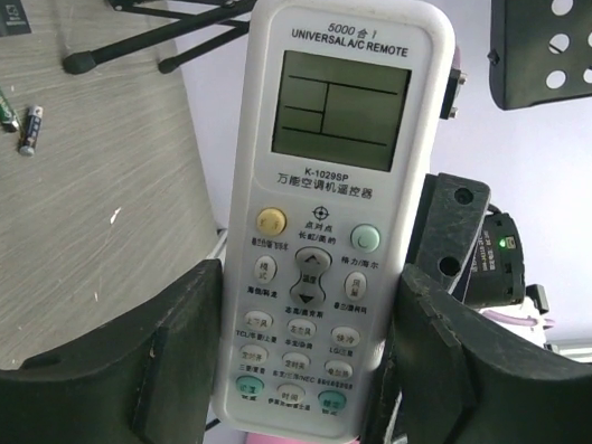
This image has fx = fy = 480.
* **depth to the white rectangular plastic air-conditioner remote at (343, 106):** 12 centimeters
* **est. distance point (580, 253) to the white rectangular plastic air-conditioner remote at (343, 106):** 83 centimeters
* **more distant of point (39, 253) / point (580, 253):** point (580, 253)
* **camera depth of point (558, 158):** 74 centimeters
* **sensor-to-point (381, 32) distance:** 11 centimeters
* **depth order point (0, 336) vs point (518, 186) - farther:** point (518, 186)
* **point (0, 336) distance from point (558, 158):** 76 centimeters
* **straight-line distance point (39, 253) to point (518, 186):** 68 centimeters
